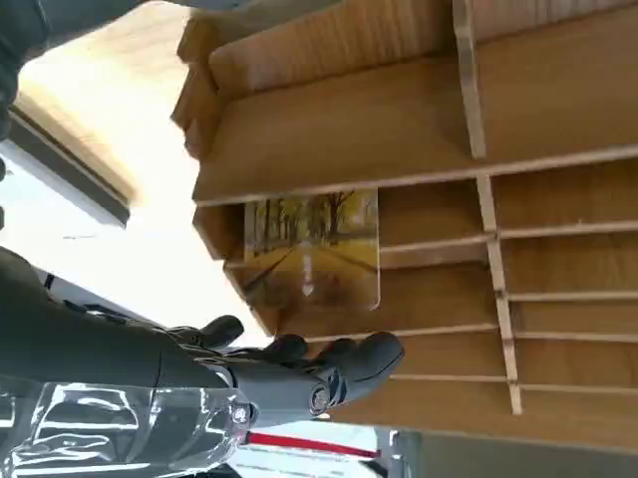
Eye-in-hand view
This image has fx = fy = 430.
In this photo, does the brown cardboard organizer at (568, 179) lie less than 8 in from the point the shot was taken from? Yes
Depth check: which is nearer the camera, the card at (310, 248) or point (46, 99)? card at (310, 248)
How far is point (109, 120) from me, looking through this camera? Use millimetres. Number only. 256
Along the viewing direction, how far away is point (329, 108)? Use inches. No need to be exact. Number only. 6
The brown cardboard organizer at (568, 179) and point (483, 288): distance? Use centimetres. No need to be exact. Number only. 6
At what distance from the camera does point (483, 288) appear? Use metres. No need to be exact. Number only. 0.18
